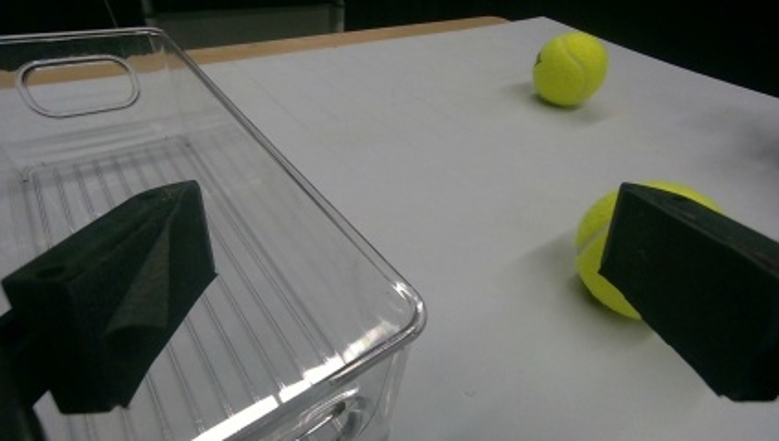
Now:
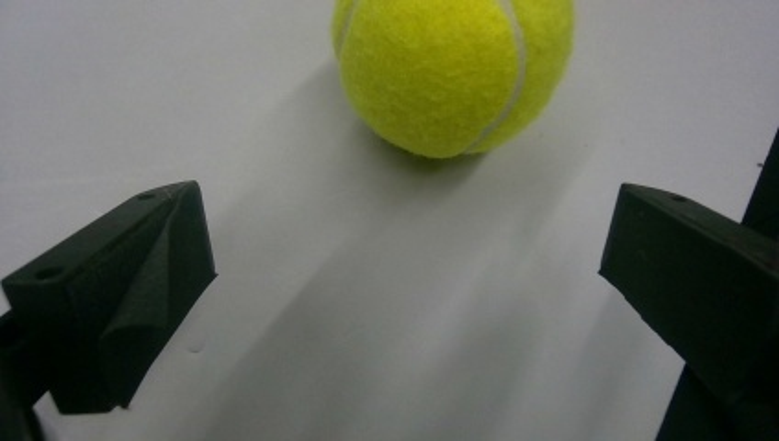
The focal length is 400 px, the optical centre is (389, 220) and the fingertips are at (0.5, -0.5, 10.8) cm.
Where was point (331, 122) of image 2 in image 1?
[549, 278]
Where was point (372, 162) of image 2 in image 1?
[578, 310]
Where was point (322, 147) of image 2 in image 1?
[544, 292]
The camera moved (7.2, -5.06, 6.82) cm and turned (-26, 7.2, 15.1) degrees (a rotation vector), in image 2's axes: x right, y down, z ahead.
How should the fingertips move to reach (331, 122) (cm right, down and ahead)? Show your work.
Match in image 1: (549, 278)
Lens distortion: small
Without the rotation = (549, 278) rotated by (26, -7.2, -15.1) degrees = (486, 56)
Disparity in x = 486 - 331 = 155 px
Pixels from centre = 486 - 389 = 97 px
Depth = (focal length · move right - pixels from centre · move ahead) / disparity = (400 · 7.2 - 97 · 6.82) / 155 = (2880 - 661.54) / 155 = 2218.46 / 155 = 14.3 cm
Right of the camera = (x - centre x) · depth / focal length = (331 - 389) · 14.3 / 400 = -2.1 cm
Down from the camera = (y - centre y) · depth / focal length = (122 - 220) · 14.3 / 400 = -3.5 cm
From the fingertips = (right, down, depth) - fingertips = (-2.1, -3.5, 14.3) - (0.5, -0.5, 10.8) = (-2.6, -3.0, 3.5) cm
Between the fingers? no
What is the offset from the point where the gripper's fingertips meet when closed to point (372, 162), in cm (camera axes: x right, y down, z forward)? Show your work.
Match in image 1: (578, 310)
Lens distortion: small
Without the rotation = (578, 310) rotated by (26, -7.2, -15.1) degrees = (516, 82)
Disparity in x = 516 - 372 = 144 px
Pixels from centre = 516 - 389 = 127 px
Depth = (focal length · move right - pixels from centre · move ahead) / disparity = (400 · 7.2 - 127 · 6.82) / 144 = (2880 - 866.14) / 144 = 2013.86 / 144 = 14.0 cm
Right of the camera = (x - centre x) · depth / focal length = (372 - 389) · 14.0 / 400 = -0.6 cm
Down from the camera = (y - centre y) · depth / focal length = (162 - 220) · 14.0 / 400 = -2.0 cm
From the fingertips = (right, down, depth) - fingertips = (-0.6, -2.0, 14.0) - (0.5, -0.5, 10.8) = (-1.1, -1.5, 3.2) cm
Between the fingers? no
